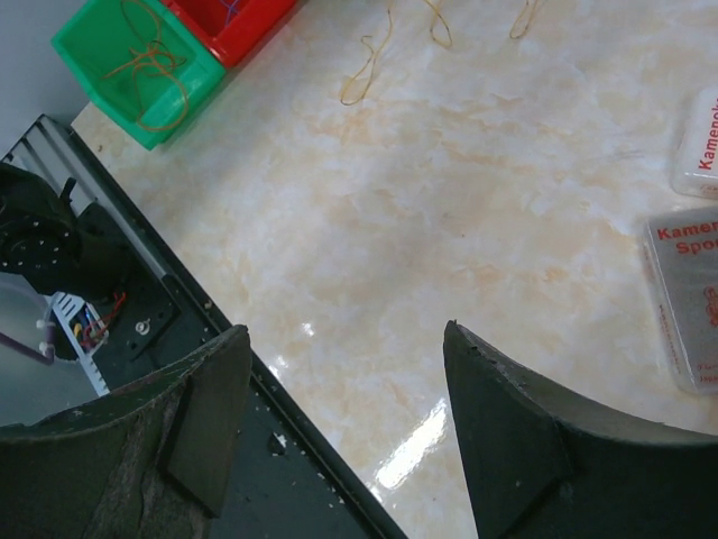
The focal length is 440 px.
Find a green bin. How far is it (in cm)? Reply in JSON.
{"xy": [110, 34], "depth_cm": 50.4}
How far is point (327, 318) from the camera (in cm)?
37.2
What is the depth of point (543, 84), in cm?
36.4
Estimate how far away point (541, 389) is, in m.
0.091
